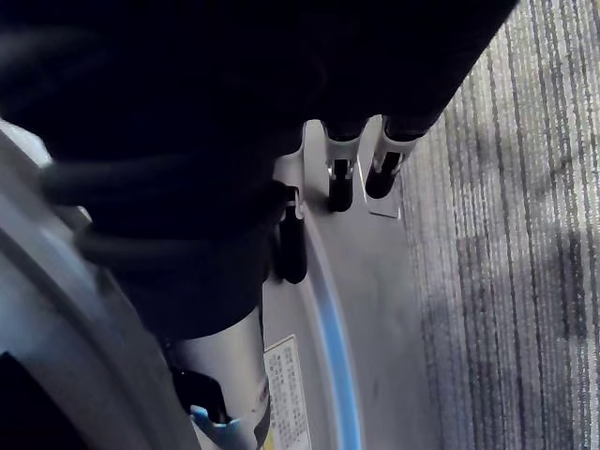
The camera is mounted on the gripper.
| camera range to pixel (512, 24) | 24.6 cm |
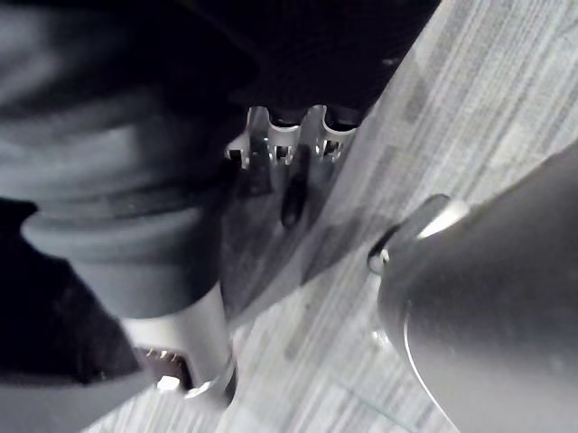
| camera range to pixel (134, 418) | 91.3 cm |
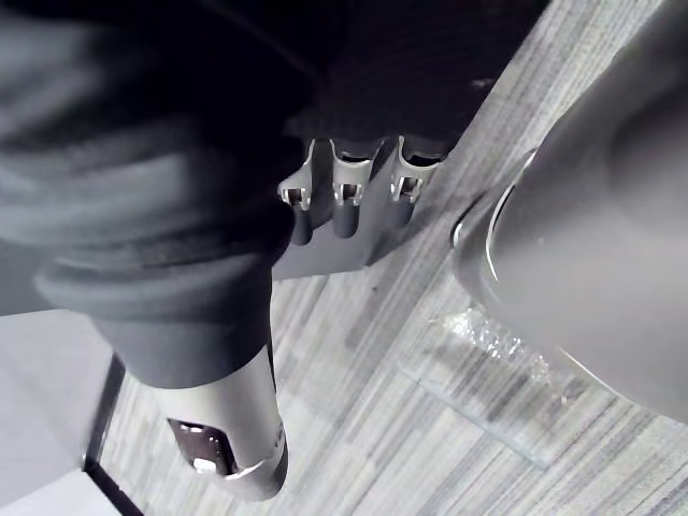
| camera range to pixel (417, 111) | 7.6 cm |
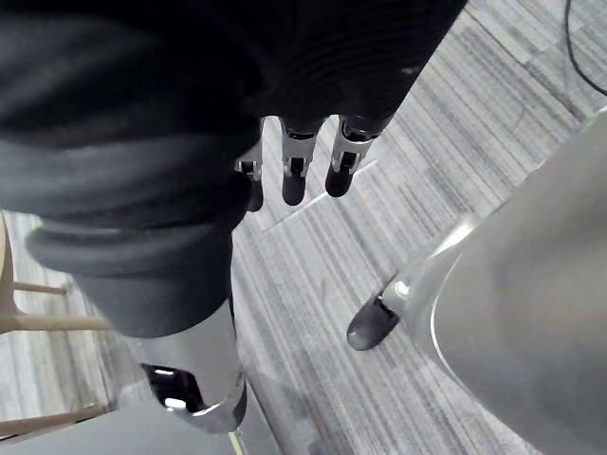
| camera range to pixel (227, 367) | 7.6 cm |
